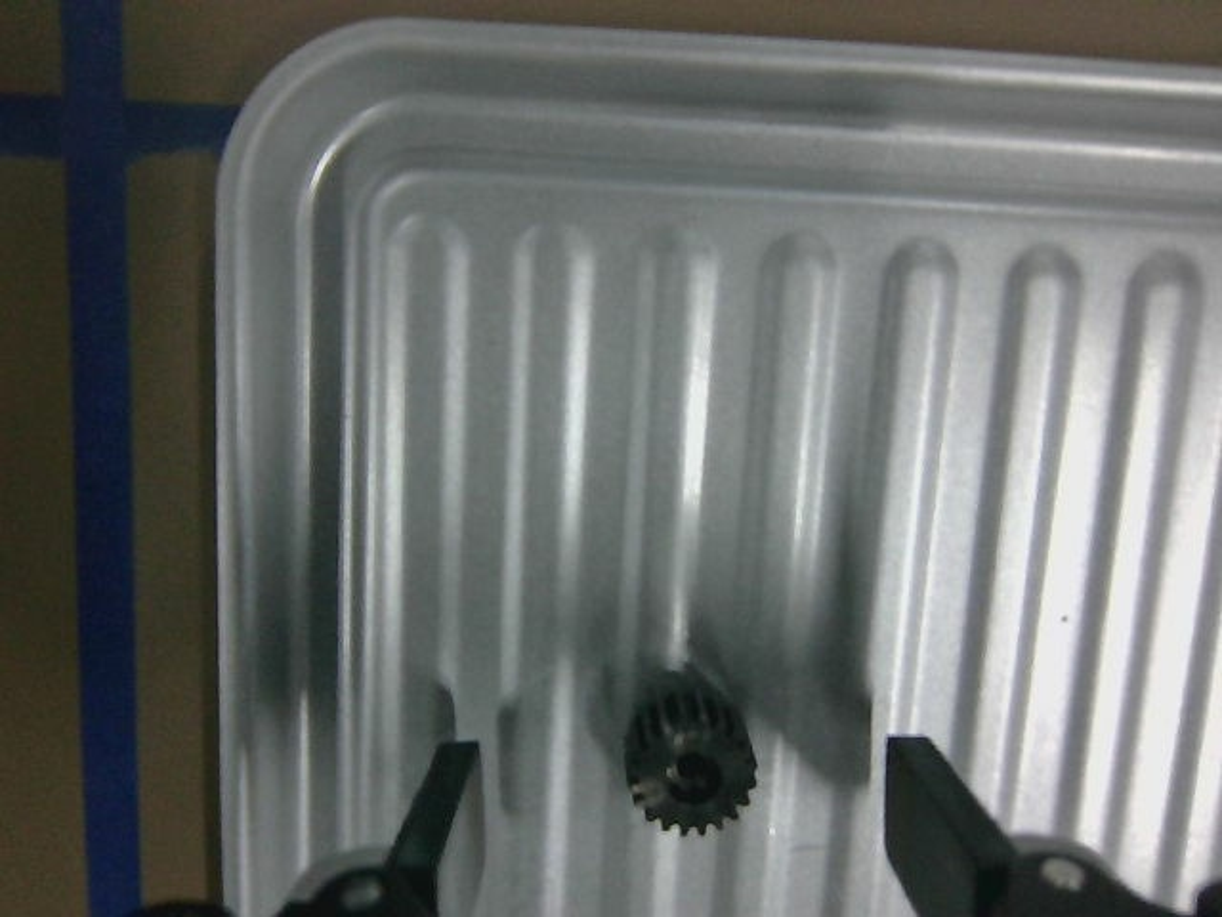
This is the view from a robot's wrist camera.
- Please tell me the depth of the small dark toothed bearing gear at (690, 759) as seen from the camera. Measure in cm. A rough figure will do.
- approx. 15 cm
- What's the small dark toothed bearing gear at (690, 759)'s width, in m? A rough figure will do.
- approx. 0.02 m
